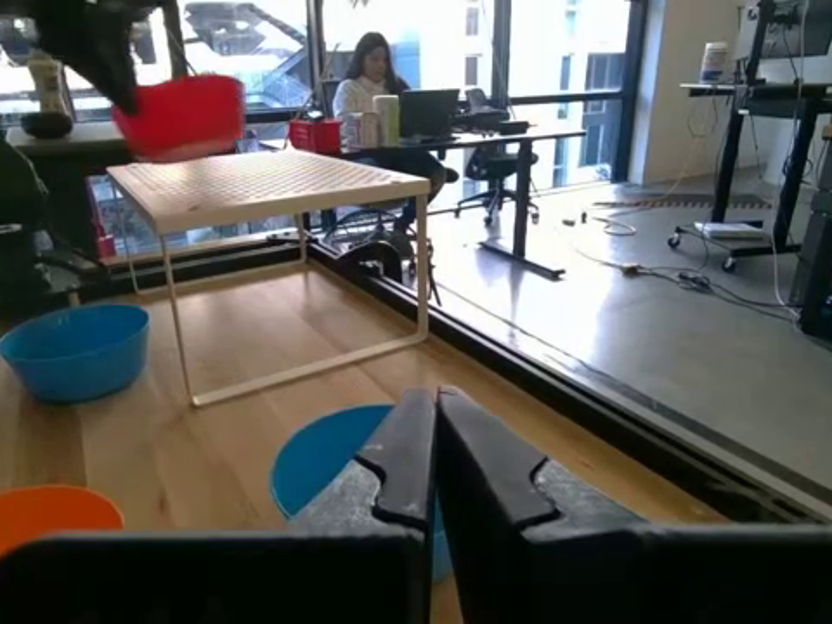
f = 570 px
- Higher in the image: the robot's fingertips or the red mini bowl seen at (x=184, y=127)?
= the red mini bowl seen at (x=184, y=127)
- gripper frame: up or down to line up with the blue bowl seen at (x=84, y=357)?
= down
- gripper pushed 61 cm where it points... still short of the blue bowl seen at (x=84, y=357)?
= no
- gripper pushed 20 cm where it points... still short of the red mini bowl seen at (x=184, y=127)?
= yes
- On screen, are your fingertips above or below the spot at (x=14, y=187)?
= below
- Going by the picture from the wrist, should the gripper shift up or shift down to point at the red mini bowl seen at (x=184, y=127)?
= up
